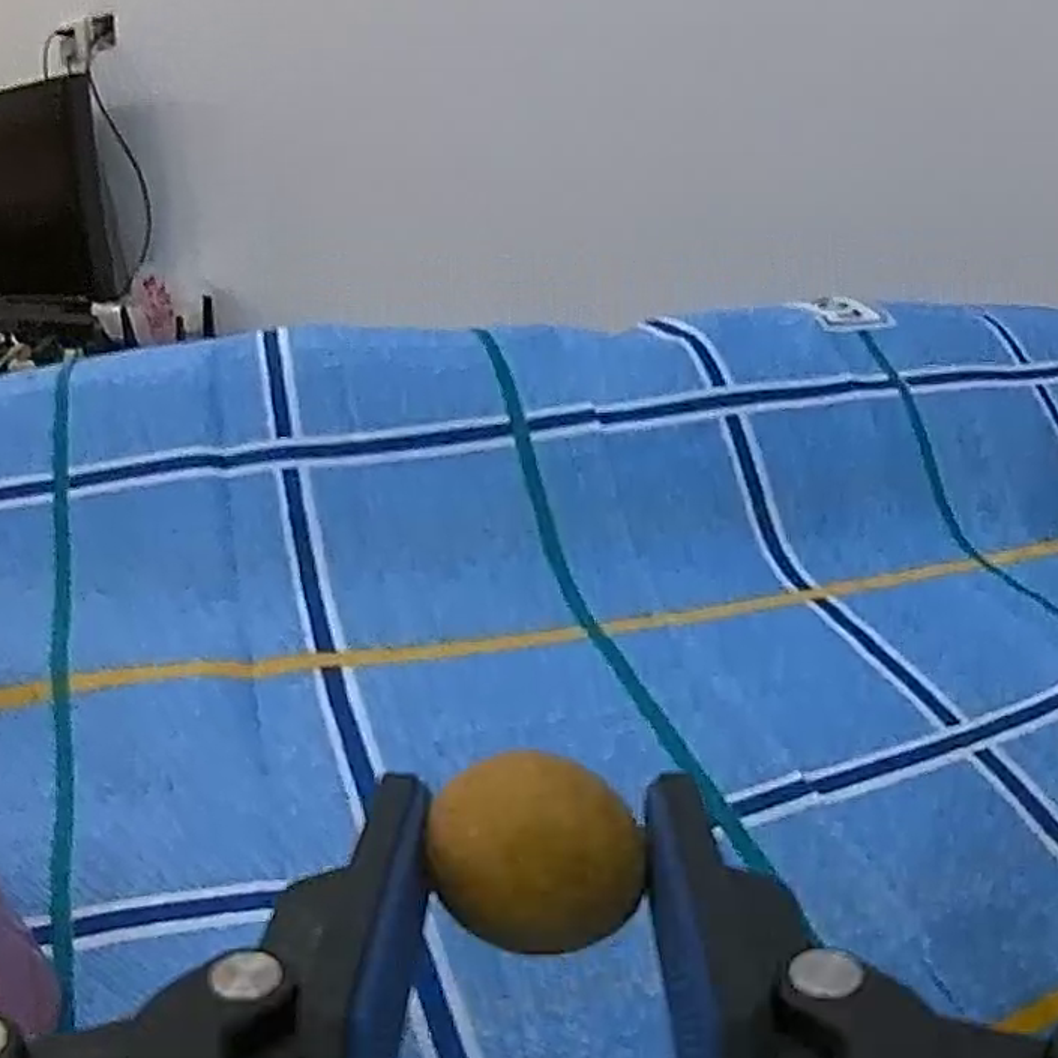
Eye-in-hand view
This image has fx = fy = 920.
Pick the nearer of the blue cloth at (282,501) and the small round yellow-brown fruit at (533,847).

the small round yellow-brown fruit

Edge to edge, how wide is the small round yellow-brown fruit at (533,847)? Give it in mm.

25 millimeters

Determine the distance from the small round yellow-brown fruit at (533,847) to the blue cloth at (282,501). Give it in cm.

20.4 centimeters

